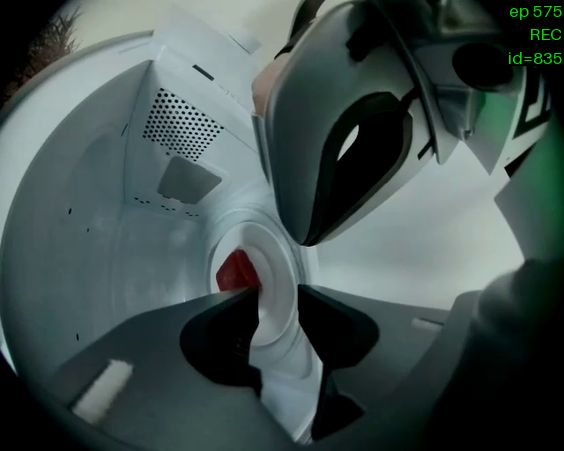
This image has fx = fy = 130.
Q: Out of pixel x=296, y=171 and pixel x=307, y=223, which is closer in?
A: pixel x=296, y=171
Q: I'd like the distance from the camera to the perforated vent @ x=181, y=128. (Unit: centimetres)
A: 8.5
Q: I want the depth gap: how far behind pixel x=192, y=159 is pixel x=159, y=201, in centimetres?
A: 5.5
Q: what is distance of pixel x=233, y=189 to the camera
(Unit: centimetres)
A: 18.4
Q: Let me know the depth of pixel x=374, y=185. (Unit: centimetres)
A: 7.4
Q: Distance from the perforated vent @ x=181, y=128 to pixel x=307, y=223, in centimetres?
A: 13.4
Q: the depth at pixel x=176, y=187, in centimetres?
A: 15.6
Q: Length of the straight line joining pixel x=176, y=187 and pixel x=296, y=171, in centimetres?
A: 19.2
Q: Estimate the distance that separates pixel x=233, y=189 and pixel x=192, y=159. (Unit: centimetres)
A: 7.1
